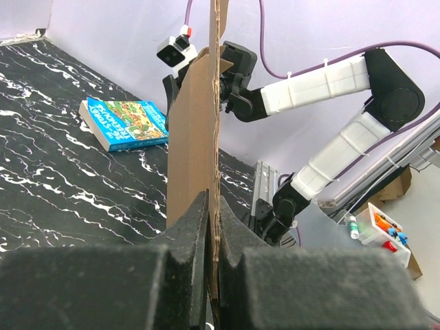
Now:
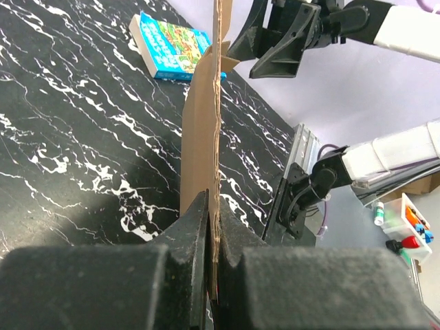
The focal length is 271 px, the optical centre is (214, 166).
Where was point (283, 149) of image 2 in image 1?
[246, 188]
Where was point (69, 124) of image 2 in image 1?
[29, 213]
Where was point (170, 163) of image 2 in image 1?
[135, 227]
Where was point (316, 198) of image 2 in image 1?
[284, 227]
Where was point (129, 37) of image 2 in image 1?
[80, 120]
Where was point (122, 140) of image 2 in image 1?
[84, 216]
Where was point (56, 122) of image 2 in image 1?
[14, 214]
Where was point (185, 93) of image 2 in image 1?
[141, 159]
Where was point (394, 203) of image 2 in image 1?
[363, 213]
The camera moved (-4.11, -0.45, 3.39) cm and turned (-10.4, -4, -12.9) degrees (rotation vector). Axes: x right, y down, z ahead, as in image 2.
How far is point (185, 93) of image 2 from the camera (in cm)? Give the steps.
Match in image 1: (141, 159)
Lens distortion: small
Corrected for the turn = (141, 159) rotated by (10.4, 4, 12.9) degrees = (168, 96)
Parallax in x = 168 − 185 = -17 px
Pixels from centre = 168 − 214 = -46 px
Depth = (focal length × move right − pixels from centre × move ahead) ÷ parallax = (271 × (-4.11) − (-46) × 3.39) ÷ (-17) = (-1113.81 − (-155.94)) ÷ (-17) = -957.87 ÷ (-17) = 56.3 cm
